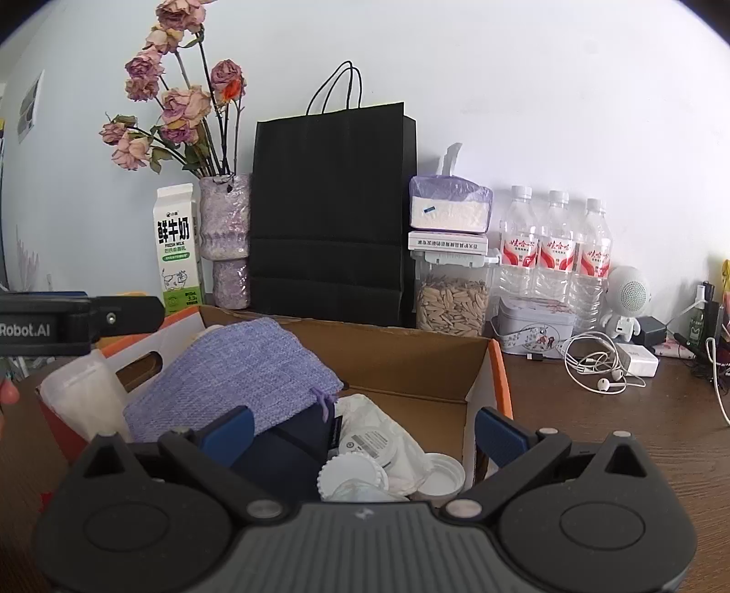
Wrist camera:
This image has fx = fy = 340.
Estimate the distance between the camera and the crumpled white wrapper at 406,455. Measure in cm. 21 cm
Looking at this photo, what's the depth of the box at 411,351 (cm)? 31 cm
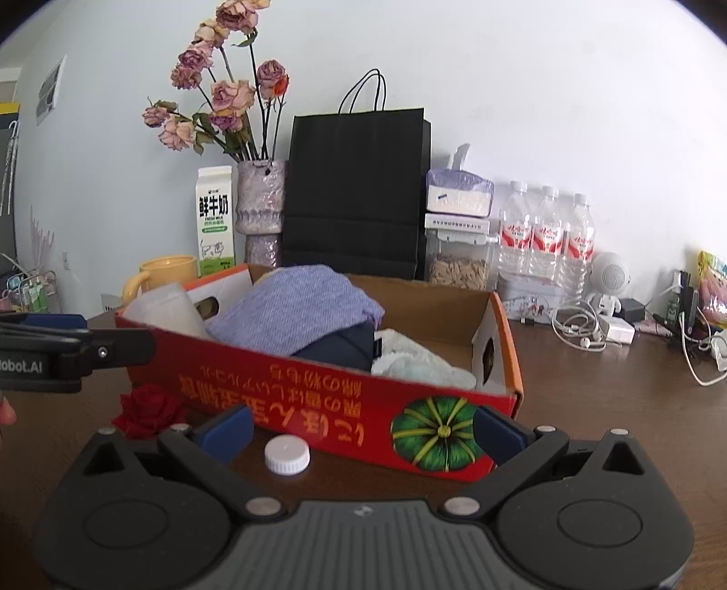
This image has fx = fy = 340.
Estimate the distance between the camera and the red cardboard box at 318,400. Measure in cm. 20 cm
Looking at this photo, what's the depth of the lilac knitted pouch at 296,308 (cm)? 27 cm
